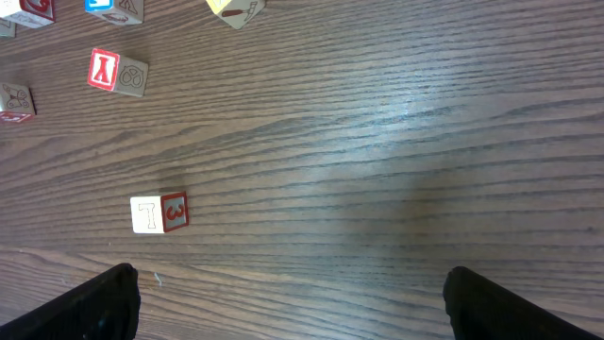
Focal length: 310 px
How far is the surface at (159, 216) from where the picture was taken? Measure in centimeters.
23.5 cm.

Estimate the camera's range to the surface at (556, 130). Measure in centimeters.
17.6 cm.

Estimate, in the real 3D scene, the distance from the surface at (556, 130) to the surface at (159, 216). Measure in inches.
10.6 in.

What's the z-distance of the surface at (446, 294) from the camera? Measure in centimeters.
9.6 cm.

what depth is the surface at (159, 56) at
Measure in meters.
0.263 m.

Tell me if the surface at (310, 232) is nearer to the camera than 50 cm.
Yep.

